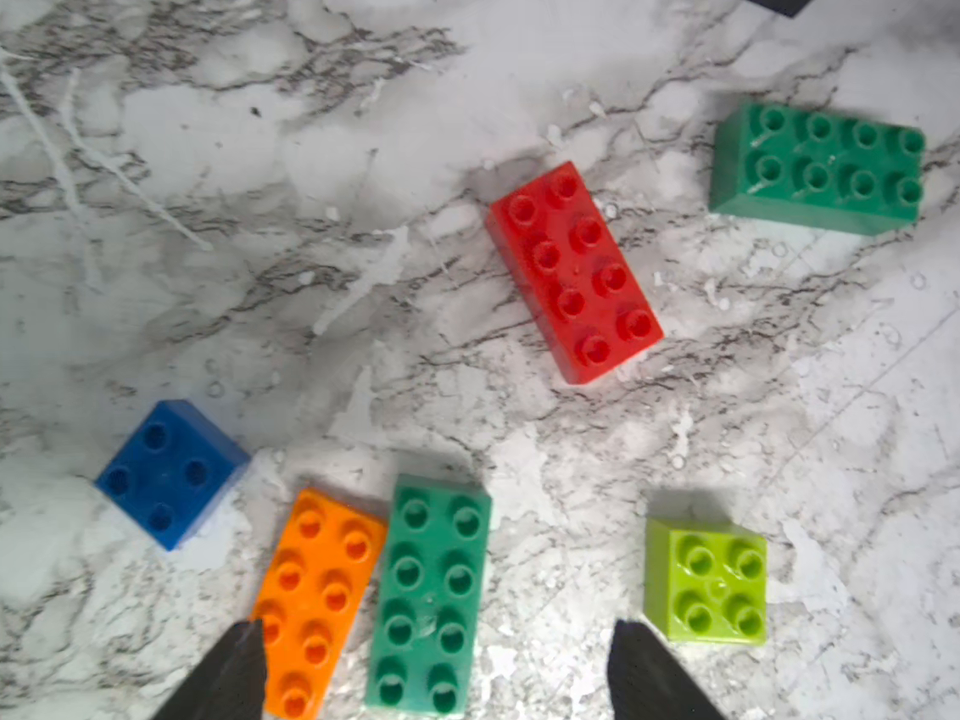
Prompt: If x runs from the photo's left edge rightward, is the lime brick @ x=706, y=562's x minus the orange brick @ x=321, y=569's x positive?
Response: Yes

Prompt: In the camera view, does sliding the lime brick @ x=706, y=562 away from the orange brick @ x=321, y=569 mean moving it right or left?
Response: Right

